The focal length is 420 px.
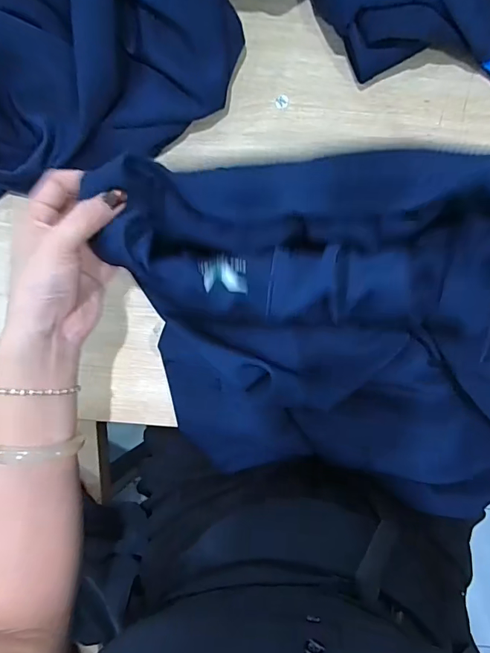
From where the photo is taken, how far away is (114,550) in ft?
1.37

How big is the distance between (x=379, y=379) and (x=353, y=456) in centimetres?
7.5

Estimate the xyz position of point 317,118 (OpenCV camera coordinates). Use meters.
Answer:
(0.067, -0.184, 0.406)

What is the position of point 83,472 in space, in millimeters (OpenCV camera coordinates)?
(-164, 151, 429)

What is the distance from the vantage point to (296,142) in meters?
0.41

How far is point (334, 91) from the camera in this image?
40.4 cm

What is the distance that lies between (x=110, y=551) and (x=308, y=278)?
1.102 feet

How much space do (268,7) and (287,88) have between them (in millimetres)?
70

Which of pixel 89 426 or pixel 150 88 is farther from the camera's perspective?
pixel 89 426

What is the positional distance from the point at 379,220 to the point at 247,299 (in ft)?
0.37

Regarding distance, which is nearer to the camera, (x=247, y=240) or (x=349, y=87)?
(x=247, y=240)

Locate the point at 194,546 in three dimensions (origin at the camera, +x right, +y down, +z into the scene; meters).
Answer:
(-0.046, 0.201, 0.366)

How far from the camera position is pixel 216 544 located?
1.149 ft

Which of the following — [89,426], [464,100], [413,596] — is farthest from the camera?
[89,426]

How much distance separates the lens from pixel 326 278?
0.32 m

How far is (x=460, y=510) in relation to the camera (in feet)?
1.34

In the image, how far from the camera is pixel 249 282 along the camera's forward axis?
0.32 metres

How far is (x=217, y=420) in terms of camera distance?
1.239 ft

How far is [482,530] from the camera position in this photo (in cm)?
57.3

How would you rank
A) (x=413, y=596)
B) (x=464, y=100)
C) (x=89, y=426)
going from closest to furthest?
1. (x=413, y=596)
2. (x=464, y=100)
3. (x=89, y=426)

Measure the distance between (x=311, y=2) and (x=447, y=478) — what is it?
434mm

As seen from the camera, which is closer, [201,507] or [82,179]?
[82,179]

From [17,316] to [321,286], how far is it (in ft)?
0.70
